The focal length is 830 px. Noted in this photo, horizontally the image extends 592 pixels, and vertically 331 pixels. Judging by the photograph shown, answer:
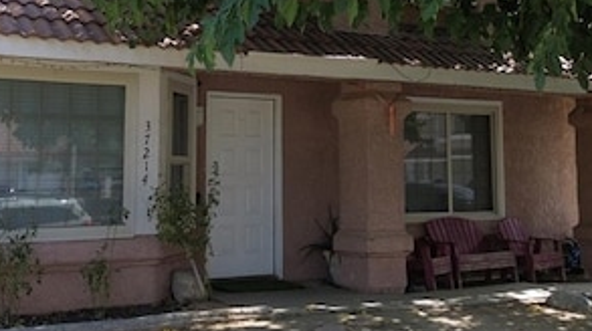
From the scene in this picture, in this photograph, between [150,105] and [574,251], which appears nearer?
[150,105]

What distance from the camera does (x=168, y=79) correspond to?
8.39 m

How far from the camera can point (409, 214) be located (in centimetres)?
1048

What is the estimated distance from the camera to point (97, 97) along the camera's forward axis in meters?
7.96

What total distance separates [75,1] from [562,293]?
19.6 feet

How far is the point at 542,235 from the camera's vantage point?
37.7ft

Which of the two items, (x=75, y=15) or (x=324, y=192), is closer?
(x=75, y=15)

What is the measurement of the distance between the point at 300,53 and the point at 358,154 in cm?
170

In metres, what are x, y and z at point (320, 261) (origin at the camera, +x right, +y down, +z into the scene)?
(0.29, 1.13, 10.01)

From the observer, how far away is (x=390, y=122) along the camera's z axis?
30.8ft

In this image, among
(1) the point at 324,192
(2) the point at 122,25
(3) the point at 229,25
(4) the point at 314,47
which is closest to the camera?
(3) the point at 229,25

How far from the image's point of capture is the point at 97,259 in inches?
306

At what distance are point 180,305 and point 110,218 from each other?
1078 millimetres

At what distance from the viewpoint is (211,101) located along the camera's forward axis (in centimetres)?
953

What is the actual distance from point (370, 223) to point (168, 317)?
2721 mm

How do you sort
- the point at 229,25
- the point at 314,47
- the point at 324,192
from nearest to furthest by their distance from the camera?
the point at 229,25 < the point at 314,47 < the point at 324,192

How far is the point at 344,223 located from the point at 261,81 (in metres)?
1.91

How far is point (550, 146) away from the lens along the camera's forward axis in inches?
456

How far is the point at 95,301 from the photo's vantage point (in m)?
7.82

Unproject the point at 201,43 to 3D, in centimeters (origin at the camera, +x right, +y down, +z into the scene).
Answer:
(-47, -61, 409)

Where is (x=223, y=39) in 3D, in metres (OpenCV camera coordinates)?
(-0.35, -0.61, 3.93)

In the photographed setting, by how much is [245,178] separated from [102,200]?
2.17 metres

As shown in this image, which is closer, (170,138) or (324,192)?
(170,138)
